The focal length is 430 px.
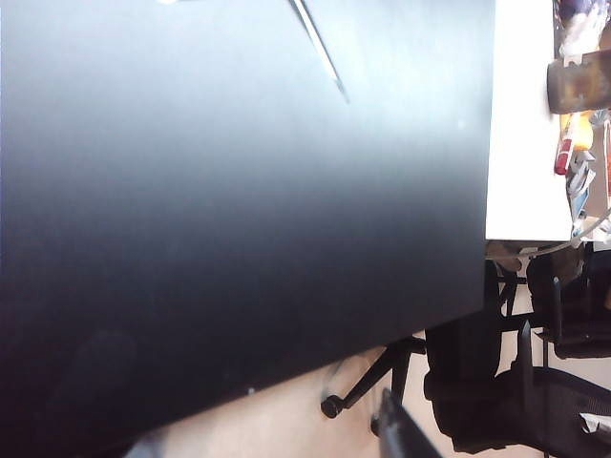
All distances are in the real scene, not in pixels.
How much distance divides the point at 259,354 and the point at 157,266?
3.5cm

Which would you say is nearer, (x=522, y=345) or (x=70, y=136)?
(x=70, y=136)

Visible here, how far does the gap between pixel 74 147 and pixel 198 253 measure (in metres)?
0.029

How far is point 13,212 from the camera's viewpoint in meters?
0.061

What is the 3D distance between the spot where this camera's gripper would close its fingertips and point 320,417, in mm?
1447

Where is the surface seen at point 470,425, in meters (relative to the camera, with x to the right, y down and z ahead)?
(0.451, 0.562, 1.256)

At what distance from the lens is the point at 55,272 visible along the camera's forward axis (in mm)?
66

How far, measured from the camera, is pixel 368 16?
0.459ft

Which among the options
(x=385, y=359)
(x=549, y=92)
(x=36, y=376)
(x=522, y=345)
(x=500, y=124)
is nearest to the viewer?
(x=36, y=376)

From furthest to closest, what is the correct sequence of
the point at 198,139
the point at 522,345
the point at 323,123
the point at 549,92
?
the point at 522,345 > the point at 549,92 > the point at 323,123 > the point at 198,139

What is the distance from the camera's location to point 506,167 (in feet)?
1.223

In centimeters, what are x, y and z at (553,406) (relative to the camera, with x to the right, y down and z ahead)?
(69.2, 51.1, 125.7)

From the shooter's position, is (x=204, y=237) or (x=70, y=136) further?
(x=204, y=237)

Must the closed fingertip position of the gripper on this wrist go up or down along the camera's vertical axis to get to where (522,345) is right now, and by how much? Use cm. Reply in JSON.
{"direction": "down", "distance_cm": 23.6}

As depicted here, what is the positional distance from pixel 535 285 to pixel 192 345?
2.672 metres

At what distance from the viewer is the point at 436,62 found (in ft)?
0.611

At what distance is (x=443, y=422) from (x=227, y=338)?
1386mm

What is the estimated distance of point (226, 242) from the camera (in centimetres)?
9.2

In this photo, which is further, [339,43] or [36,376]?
[339,43]

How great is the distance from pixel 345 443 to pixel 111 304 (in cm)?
164.6

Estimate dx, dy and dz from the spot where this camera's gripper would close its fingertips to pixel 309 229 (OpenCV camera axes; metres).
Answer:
(0.008, -0.038, 0.020)

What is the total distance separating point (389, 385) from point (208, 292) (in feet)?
5.698

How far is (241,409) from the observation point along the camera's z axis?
1.157 metres

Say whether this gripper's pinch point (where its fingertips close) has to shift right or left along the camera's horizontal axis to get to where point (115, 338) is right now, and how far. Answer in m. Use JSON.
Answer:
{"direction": "left", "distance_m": 0.024}

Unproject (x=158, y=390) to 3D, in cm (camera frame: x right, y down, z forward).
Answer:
(-2.9, 2.9, 8.0)

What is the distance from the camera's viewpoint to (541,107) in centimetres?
51.9

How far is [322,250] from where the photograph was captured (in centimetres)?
12.0
